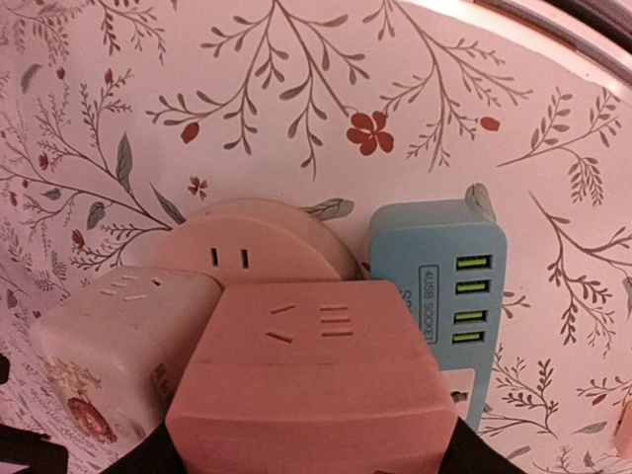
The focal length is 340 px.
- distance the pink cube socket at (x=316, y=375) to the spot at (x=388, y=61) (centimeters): 11.3
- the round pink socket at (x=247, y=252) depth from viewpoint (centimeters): 11.9
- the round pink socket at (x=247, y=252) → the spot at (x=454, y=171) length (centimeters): 8.7
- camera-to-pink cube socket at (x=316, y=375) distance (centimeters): 6.6
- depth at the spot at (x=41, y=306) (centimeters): 20.7
